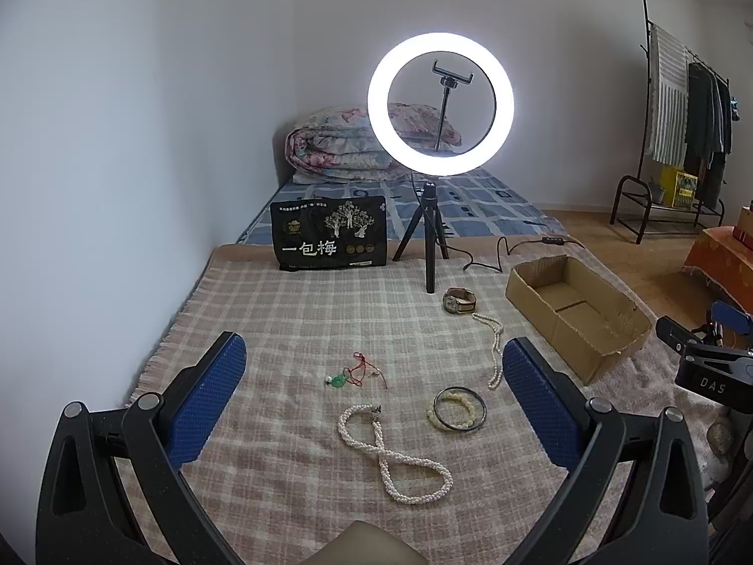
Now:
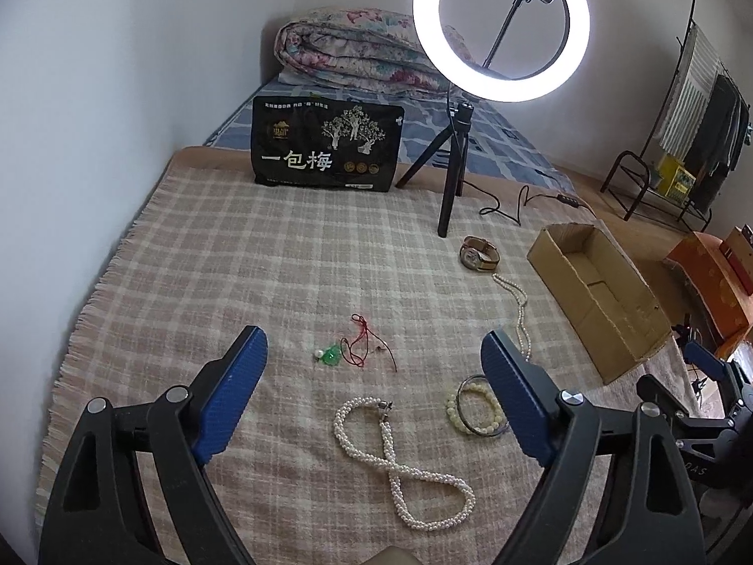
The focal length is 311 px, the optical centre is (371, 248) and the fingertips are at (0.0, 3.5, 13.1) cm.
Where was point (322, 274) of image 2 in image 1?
[332, 328]
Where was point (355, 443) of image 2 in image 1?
[353, 437]
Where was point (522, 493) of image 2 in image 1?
[500, 477]
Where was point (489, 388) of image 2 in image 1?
[464, 396]
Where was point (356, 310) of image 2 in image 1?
[357, 349]
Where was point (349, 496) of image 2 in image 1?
[347, 475]
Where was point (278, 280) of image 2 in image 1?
[300, 334]
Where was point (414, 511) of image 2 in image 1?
[400, 489]
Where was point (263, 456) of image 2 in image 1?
[285, 446]
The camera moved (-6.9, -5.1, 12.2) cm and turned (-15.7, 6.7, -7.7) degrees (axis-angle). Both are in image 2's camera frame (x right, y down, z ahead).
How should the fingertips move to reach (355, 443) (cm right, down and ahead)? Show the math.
Same point in image 1: (353, 437)
Lens distortion: significant, but it mostly cancels in the depth
With the camera's turn undone = (353, 437) rotated by (15.7, -6.7, 7.7) degrees = (303, 331)
Parallax in y = 331 - 443 = -112 px
Pixels from centre = 331 - 248 = 83 px
Depth = (focal length * move down - pixels from centre * move ahead) / parallax = (311 * (-5.1) - 83 * 12.2) / (-112) = (-1586.1 - 1012.6) / (-112) = -2598.7 / (-112) = 23.2 cm
Right of the camera: about -1.4 cm
Down from the camera: about 16.9 cm
Offset = (right, down, depth) - fingertips = (-1.4, 16.9, 23.2) - (0.0, 3.5, 13.1) = (-1.4, 13.4, 10.1) cm
Between the fingers? no
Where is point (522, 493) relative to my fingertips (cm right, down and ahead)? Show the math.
Same point in image 1: (500, 477)
Lens distortion: too large to triangulate
Depth: about 20.4 cm
Right of the camera: about 14.8 cm
Down from the camera: about 23.9 cm
Offset = (right, down, depth) - fingertips = (14.8, 23.9, 20.4) - (0.0, 3.5, 13.1) = (14.8, 20.4, 7.3) cm
Between the fingers? no
